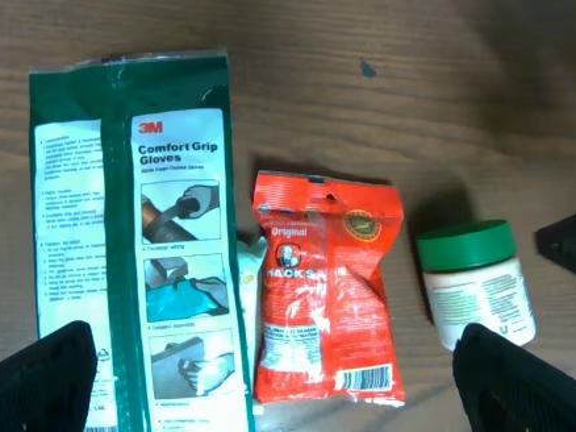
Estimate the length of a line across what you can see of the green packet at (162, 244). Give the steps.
Physical span ~ 13.3 cm
Opposite edges: (34, 255), (236, 239)
Span in pixels = sqrt((236 - 34)**2 + (255 - 239)**2) = 203 px
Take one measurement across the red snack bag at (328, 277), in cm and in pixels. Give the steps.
Physical span ~ 15.2 cm
Opposite edges: (328, 179), (330, 395)
Span in pixels = sqrt((330 - 328)**2 + (395 - 179)**2) = 216 px
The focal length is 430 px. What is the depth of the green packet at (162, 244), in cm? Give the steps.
Distance = focal length * physical span / span in pixels = 430 * 13.3 / 203 = 28.2 cm
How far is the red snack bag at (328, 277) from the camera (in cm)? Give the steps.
Distance = focal length * physical span / span in pixels = 430 * 15.2 / 216 = 30.3 cm
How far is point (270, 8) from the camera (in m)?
0.339
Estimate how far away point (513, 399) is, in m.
0.074
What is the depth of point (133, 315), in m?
0.264
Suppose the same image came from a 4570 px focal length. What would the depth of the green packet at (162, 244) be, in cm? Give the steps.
Distance = focal length * physical span / span in pixels = 4570 * 13.3 / 203 = 299.4 cm
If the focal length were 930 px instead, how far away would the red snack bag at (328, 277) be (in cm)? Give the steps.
Distance = focal length * physical span / span in pixels = 930 * 15.2 / 216 = 65.4 cm
